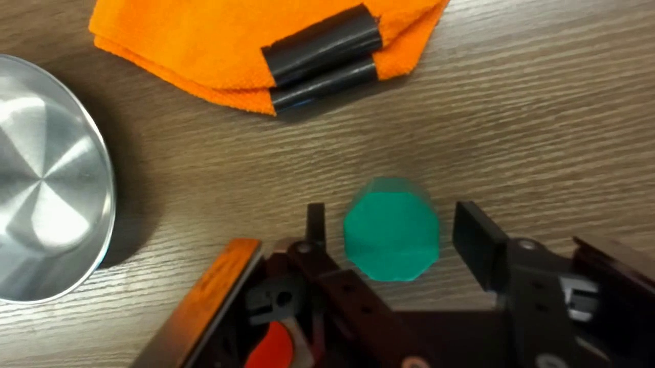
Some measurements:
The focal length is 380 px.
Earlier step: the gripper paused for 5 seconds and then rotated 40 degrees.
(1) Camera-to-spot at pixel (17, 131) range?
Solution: 9 in
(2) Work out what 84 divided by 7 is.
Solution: It is 12.
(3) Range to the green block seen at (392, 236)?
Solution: 7 in
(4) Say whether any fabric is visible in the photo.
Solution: Yes, there is fabric in view.
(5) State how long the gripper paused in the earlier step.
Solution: The gripper paused for 5 seconds.
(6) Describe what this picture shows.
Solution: A robot gripper is over a wooden-looking surface with a green octagonal object between its jaws, near a shiny metal container and an orange cloth with black bands.
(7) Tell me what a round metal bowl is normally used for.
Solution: It is normally used for holding or mixing food.
